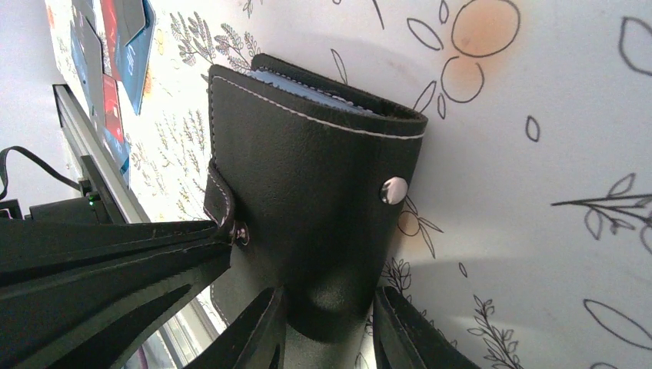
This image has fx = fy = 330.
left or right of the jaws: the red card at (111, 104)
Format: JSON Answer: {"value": "left"}
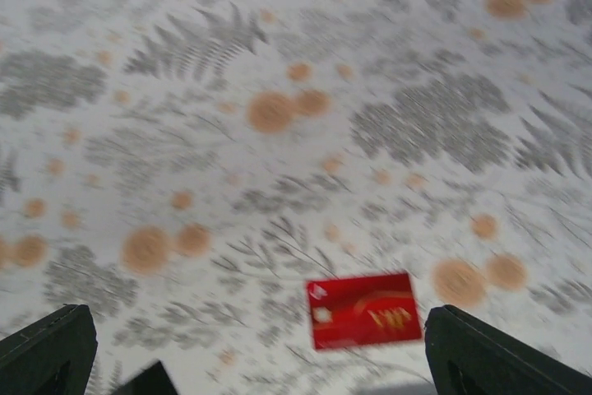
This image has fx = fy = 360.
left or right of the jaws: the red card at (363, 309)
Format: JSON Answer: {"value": "right"}
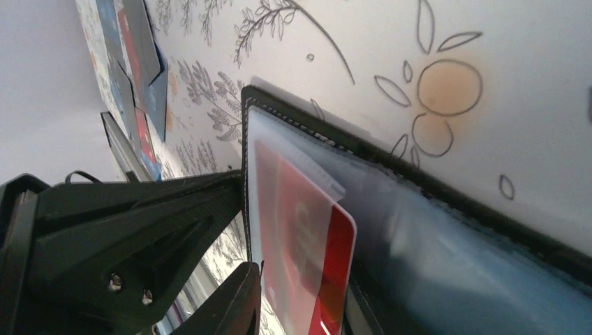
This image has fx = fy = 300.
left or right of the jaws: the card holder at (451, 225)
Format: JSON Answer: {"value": "right"}
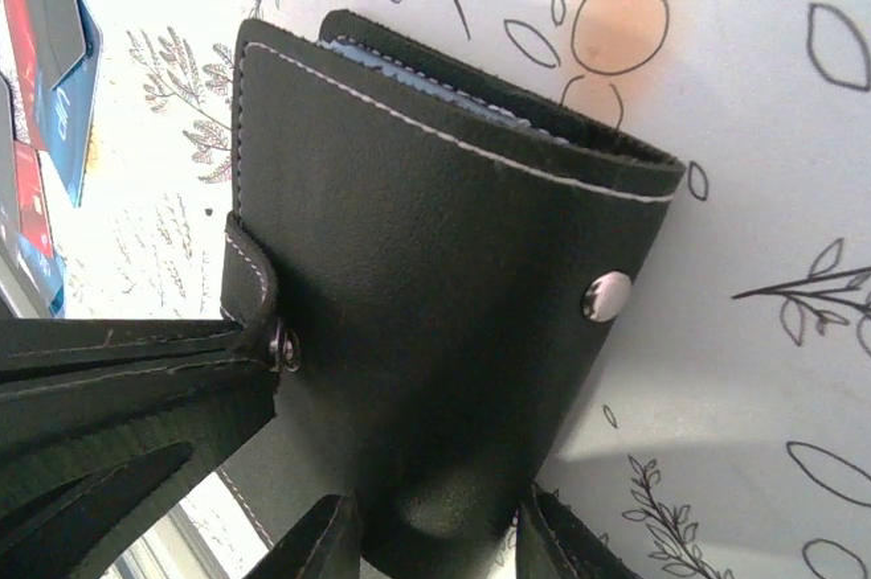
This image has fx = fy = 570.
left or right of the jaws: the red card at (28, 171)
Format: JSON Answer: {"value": "left"}
